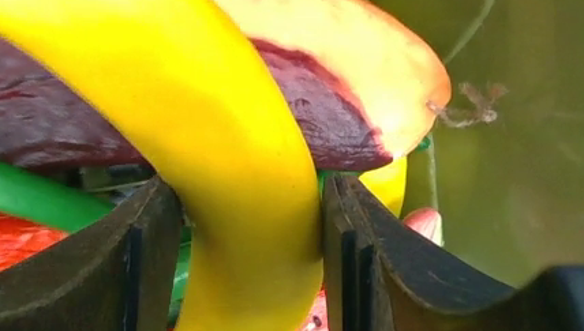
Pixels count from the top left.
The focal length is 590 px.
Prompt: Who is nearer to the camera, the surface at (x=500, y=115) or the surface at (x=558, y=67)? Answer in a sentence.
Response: Between the surface at (x=500, y=115) and the surface at (x=558, y=67), the one that comes first in depth is the surface at (x=558, y=67).

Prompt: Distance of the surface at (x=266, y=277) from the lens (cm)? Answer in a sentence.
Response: The surface at (x=266, y=277) appears at a camera distance of 14.5 cm.

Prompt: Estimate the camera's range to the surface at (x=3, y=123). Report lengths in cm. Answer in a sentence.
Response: The camera sees the surface at (x=3, y=123) at a depth of 20.2 cm.

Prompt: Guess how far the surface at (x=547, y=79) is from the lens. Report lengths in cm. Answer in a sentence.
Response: The z-distance from the camera to the surface at (x=547, y=79) is 20.6 cm.

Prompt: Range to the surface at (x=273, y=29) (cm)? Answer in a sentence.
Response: The z-distance from the camera to the surface at (x=273, y=29) is 21.0 cm.

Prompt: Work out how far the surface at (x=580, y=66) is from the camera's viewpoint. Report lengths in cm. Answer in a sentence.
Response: The depth of the surface at (x=580, y=66) is 19.1 cm.

